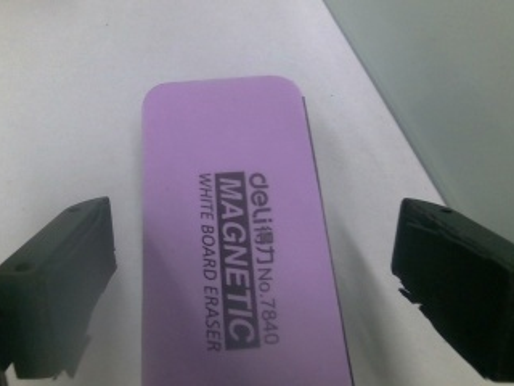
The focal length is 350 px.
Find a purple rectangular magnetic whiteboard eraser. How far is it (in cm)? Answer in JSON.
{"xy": [243, 322], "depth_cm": 8.6}
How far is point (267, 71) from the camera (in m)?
0.145
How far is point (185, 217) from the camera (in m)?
0.095
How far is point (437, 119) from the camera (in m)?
0.122
